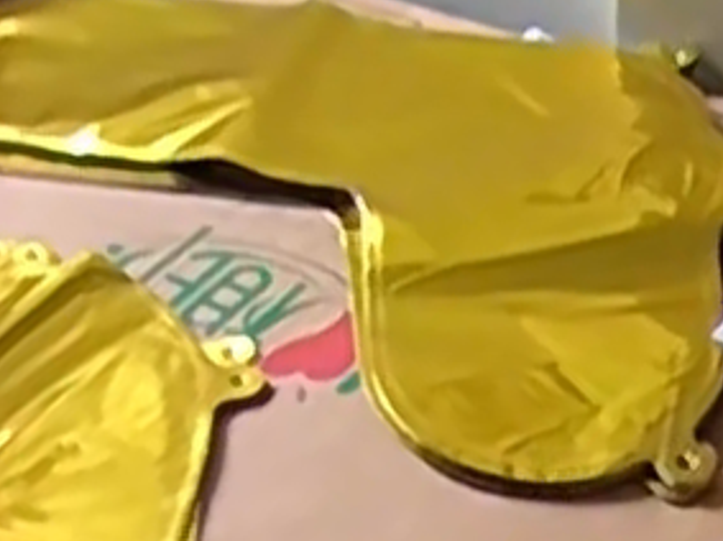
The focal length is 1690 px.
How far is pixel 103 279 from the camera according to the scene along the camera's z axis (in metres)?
0.585

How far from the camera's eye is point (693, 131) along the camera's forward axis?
63.4cm

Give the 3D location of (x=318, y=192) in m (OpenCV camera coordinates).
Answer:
(-0.016, -0.029, 0.637)

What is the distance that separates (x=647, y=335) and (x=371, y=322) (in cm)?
9.3

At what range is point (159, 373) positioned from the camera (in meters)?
0.553

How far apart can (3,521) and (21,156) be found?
20.7cm

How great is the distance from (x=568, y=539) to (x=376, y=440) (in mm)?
72

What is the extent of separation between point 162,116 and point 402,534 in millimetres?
251

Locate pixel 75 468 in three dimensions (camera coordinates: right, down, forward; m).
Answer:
(-0.087, 0.060, 0.517)

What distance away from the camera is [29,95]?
71.9 centimetres

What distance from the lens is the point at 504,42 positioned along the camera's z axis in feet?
2.389

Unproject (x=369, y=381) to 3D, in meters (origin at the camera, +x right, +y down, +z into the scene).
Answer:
(0.003, 0.036, 0.546)

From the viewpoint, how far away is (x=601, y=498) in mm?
500

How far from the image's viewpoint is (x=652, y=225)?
0.588 metres

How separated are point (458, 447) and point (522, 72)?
243 mm

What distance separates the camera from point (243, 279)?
23.66 inches

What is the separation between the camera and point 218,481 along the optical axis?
51.1 cm
